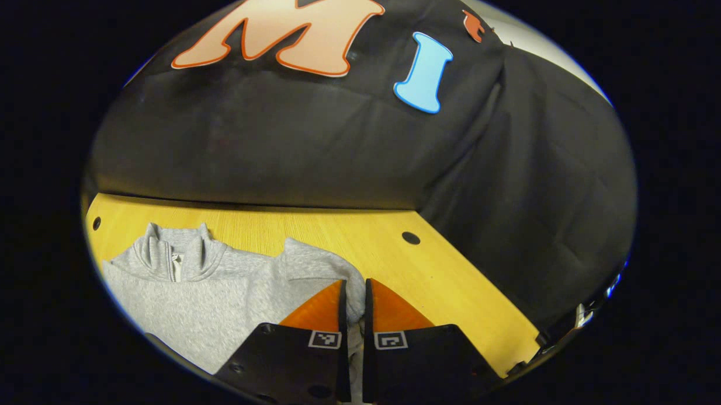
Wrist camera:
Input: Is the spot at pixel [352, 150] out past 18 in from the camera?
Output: Nope
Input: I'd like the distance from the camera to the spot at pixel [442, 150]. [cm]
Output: Depth: 45.7 cm.
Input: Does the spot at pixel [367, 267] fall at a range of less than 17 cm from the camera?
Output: Nope
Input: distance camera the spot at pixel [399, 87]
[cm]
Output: That's 30.6 cm.
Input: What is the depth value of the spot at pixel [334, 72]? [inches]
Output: About 9.6 in.
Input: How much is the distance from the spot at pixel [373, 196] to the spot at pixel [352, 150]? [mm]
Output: They're about 145 mm apart.
